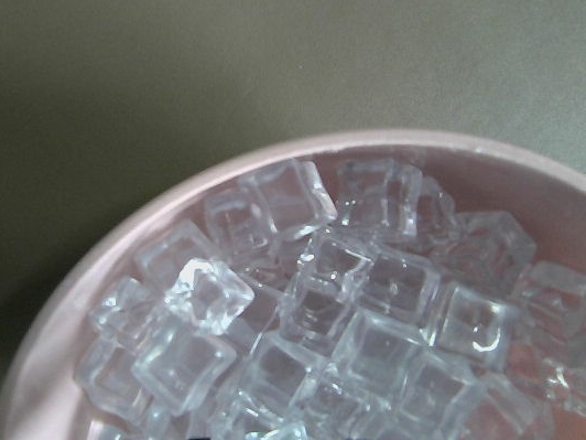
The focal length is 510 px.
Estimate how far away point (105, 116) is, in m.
0.209
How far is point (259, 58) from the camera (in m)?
0.207
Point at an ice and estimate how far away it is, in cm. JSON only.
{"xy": [207, 294], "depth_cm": 16.0}
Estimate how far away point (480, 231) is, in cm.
17.2
